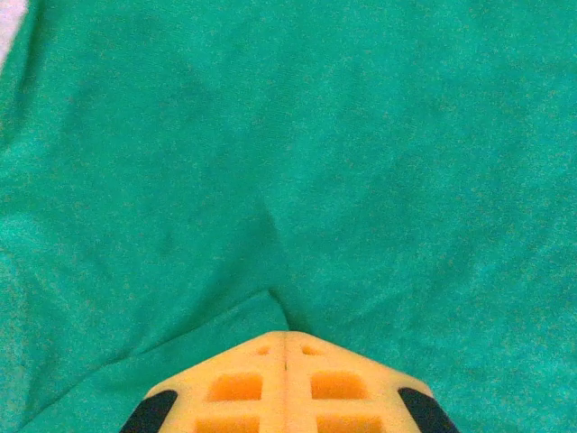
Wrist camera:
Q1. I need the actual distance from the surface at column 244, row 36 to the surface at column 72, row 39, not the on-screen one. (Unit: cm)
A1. 6.9 centimetres

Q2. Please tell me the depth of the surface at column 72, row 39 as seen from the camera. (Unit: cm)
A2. 13.5 centimetres

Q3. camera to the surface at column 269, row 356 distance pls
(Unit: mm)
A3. 76 millimetres

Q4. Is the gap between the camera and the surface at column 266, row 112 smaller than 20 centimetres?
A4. yep

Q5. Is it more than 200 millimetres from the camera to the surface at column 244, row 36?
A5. nope

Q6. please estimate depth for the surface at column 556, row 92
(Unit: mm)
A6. 104 millimetres

